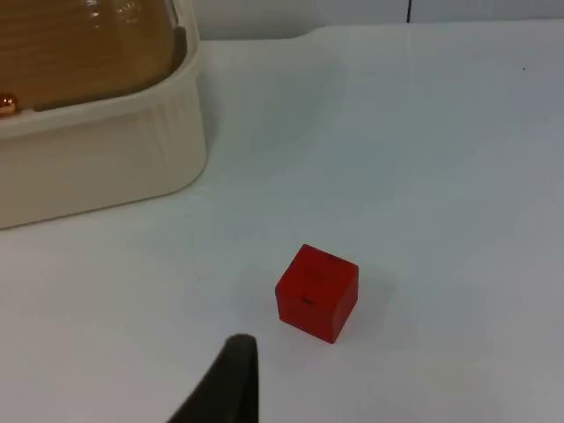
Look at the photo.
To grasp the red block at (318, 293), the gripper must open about 6.5 centimeters.
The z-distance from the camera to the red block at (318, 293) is 39.8 centimeters.
